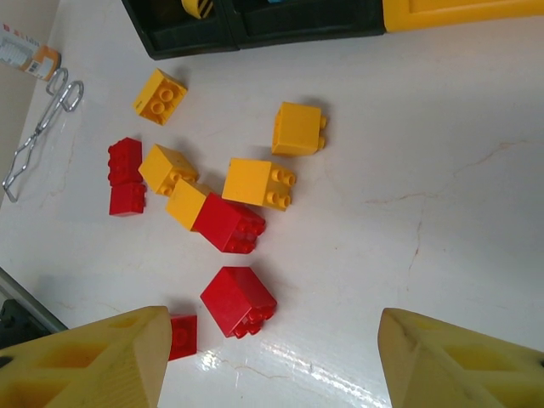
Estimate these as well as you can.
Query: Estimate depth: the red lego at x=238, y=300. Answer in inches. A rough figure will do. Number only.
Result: 9
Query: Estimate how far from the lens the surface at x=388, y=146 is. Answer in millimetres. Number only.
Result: 220
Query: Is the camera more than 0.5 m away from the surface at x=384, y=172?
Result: No
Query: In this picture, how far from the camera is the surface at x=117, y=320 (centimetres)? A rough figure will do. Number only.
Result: 8
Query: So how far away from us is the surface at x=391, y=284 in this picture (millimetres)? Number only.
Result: 204
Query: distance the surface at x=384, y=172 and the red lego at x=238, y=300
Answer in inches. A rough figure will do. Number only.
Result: 5
